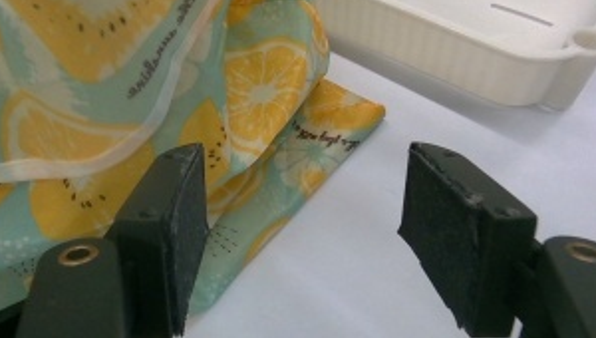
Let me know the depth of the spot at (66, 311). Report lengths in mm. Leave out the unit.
56
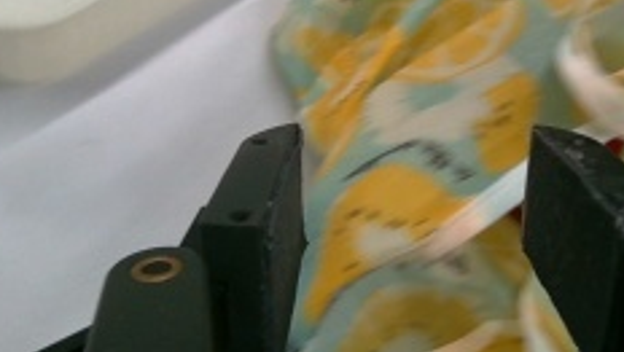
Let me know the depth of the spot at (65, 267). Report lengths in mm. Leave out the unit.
189
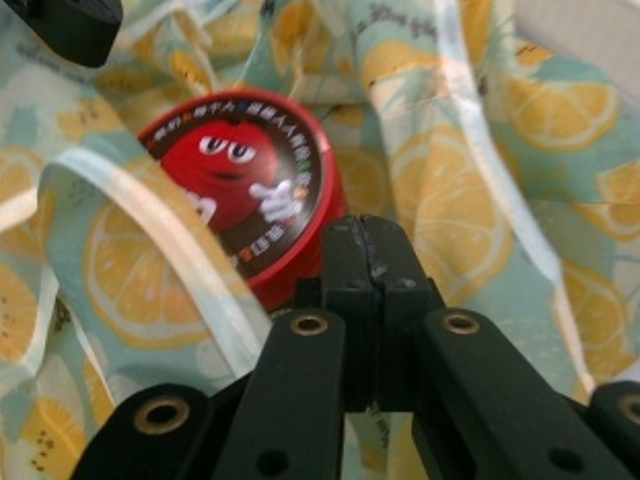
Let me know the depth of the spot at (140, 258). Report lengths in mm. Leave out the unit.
89
